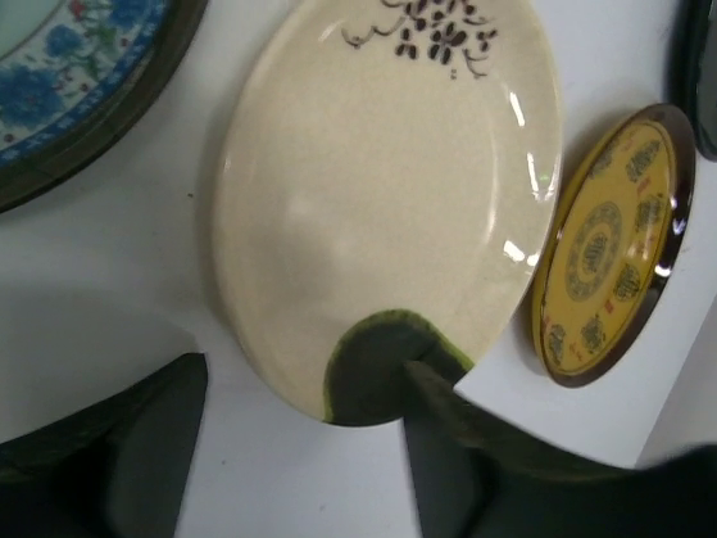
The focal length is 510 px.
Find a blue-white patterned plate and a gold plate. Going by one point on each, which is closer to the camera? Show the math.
Blue-white patterned plate: pixel (8, 96), depth: about 9.9 cm
Gold plate: pixel (621, 221), depth: about 27.9 cm
Compare the depths: 9.9 < 27.9
Answer: blue-white patterned plate
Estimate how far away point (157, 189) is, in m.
0.128
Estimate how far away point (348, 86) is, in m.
0.151
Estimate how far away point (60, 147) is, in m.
0.102
